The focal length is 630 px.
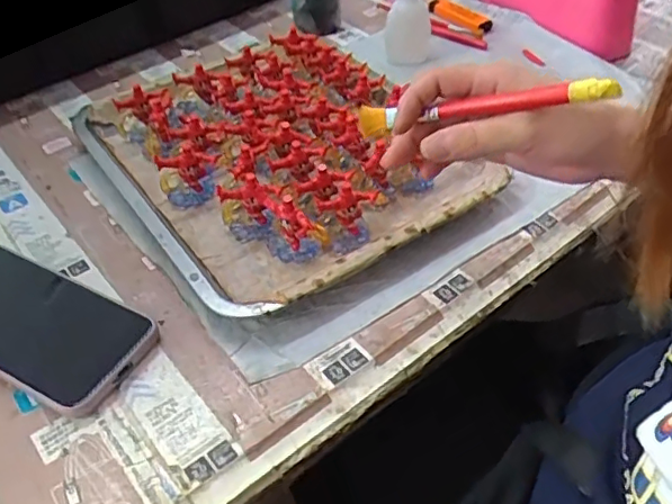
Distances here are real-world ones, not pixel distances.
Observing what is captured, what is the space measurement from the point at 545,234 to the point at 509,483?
0.178m

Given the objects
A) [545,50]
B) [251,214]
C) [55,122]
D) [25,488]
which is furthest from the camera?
[545,50]

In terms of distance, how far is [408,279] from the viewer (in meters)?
0.426

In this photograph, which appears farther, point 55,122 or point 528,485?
point 55,122

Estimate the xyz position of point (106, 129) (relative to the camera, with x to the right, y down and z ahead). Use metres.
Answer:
(-0.194, -0.103, 0.532)

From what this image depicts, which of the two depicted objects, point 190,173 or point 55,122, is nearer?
point 190,173

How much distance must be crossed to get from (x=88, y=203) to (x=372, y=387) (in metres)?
0.268

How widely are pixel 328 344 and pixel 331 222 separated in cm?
9.3

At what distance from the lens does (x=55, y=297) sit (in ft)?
1.318

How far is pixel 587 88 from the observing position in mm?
296

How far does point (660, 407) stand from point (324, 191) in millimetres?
249

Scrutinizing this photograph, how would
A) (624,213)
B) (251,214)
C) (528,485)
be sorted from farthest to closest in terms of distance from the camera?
(624,213) > (251,214) > (528,485)

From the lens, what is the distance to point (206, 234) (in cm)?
45.9

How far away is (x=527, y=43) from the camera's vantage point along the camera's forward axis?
65.4cm

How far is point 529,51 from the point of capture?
64.9cm

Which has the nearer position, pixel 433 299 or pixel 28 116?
pixel 433 299

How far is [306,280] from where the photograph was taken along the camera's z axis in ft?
1.315

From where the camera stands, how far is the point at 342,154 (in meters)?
0.480

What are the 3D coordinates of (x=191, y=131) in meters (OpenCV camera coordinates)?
(-0.112, -0.094, 0.489)

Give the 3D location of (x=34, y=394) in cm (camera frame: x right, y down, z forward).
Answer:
(-17.5, 8.3, 36.4)

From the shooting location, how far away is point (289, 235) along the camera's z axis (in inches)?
16.79

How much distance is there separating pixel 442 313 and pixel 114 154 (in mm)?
308

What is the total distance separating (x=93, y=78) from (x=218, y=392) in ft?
1.119
